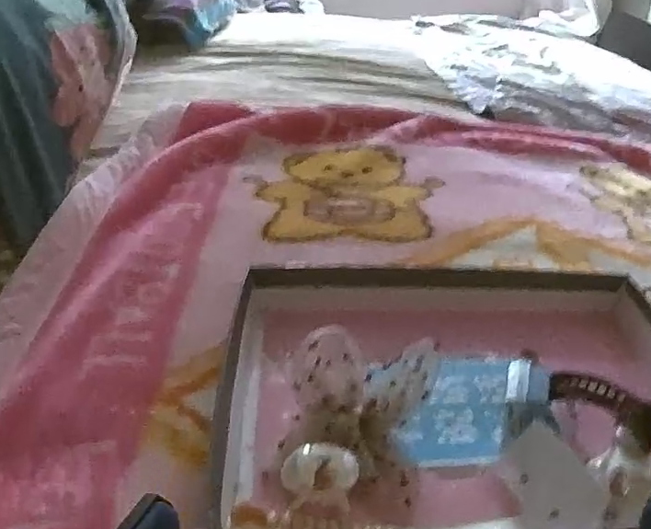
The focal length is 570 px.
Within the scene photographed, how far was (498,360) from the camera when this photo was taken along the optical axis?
0.37m

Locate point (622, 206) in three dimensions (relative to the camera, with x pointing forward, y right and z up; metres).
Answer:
(0.609, 0.349, 0.079)

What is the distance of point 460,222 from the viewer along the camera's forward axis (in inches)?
21.39

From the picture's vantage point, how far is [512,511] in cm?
27.2

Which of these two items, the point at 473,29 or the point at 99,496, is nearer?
the point at 99,496

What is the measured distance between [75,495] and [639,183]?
728 millimetres

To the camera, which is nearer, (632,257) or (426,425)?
(426,425)

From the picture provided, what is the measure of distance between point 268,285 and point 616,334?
27.2cm

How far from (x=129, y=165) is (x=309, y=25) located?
1.06m

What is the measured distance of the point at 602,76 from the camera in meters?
1.25

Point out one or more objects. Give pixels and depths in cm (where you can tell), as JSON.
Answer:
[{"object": "blue printed card", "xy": [453, 410], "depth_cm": 33.4}, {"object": "dark comb-like hair clip", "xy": [610, 396], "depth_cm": 27.8}, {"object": "pink bear-print blanket", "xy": [104, 350], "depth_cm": 38.3}, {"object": "small clear bag", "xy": [559, 488]}, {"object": "white rounded clip", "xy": [320, 470], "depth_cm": 26.2}, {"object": "spotted sheer bow", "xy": [329, 373], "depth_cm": 31.1}]

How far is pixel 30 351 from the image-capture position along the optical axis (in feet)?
1.24

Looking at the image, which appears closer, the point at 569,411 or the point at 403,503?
the point at 403,503

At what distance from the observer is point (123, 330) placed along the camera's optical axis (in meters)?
0.40

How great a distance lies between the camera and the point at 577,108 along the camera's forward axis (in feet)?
2.93

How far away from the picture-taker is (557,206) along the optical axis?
1.947ft

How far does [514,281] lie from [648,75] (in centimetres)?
136.5

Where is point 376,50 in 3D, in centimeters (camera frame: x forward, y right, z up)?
(123.8, 10.4, 49.5)
